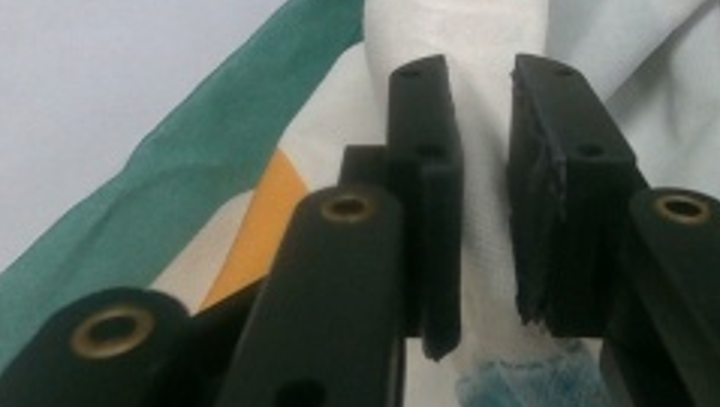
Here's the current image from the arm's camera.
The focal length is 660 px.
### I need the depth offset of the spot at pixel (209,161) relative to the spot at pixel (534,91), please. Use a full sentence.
Behind the spot at pixel (534,91), at a greater camera distance, sits the spot at pixel (209,161), by 11.7 cm.

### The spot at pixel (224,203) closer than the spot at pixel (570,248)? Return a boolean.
False

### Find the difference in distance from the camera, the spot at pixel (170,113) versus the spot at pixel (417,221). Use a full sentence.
The front-to-back separation from the spot at pixel (417,221) back to the spot at pixel (170,113) is 14.1 cm.

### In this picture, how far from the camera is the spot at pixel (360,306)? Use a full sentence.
In this image, the depth of the spot at pixel (360,306) is roughly 6.4 cm.

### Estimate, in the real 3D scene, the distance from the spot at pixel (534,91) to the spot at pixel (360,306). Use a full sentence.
Measured in 3D, the distance from the spot at pixel (534,91) to the spot at pixel (360,306) is 4.9 cm.

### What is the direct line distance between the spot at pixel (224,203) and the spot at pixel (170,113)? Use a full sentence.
The spot at pixel (224,203) and the spot at pixel (170,113) are 4.1 cm apart.

